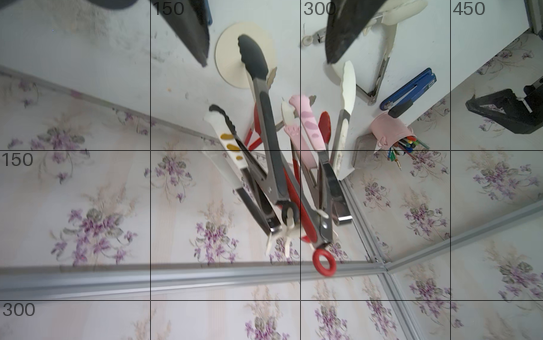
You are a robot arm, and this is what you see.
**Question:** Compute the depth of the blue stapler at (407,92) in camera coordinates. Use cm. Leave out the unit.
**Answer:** 61.6

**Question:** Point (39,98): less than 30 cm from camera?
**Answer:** No.

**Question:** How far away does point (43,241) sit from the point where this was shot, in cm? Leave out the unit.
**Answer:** 33.9

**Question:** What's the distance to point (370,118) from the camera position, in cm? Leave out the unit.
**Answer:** 69.5

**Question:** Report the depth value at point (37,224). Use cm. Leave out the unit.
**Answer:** 34.8

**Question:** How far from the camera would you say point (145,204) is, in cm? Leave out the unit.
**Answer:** 46.6

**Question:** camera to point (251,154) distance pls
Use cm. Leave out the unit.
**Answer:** 25.8

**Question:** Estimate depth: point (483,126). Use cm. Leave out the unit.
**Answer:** 64.5

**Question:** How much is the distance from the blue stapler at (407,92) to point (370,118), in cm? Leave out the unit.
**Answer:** 12.2

